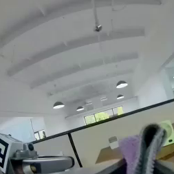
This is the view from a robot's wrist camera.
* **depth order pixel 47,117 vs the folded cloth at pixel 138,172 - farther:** Pixel 47,117
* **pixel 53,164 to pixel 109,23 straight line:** 375 cm
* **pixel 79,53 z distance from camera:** 417 cm
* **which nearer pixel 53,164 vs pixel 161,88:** Pixel 53,164
